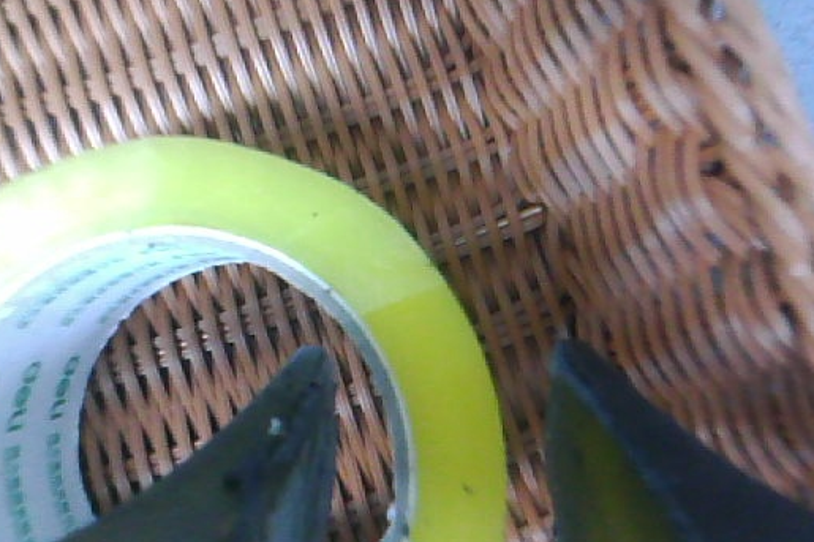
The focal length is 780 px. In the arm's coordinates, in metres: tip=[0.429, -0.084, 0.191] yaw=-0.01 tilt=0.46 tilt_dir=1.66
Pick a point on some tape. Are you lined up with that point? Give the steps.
Tape: at (49, 263)
Where the gripper would land: (433, 436)
Error right in the image ≈ -0.061 m
Error up in the image ≈ 0.024 m
Image right, in the arm's axes = (cos(yaw), sin(yaw)) = (cos(-0.01), sin(-0.01)) = (1.000, -0.010)
Image up, in the arm's axes = (-sin(yaw), cos(yaw)) = (0.010, 1.000)
Move = error right × image right + error up × image up = -0.061 × (1.000, -0.010) + 0.024 × (0.010, 1.000) = (-0.061, 0.025) m
Target = tip + move = (0.429, -0.084) + (-0.061, 0.025) = (0.368, -0.059) m
Length of the move = √((-0.061)² + 0.025²) = 0.066 m
Lined up (within 0.02 m)? 0.066 ≥ 0.02, so no
